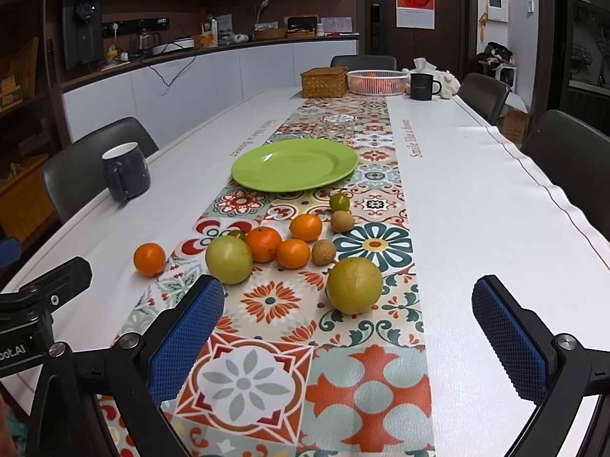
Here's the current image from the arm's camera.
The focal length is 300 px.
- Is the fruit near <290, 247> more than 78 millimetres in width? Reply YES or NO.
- NO
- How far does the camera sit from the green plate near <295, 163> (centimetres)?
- Around 54.3 centimetres.
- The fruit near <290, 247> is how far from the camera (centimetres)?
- 30.3 centimetres, roughly.
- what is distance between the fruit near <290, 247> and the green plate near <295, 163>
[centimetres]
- approx 26.4 centimetres
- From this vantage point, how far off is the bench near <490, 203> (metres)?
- Around 0.419 metres.
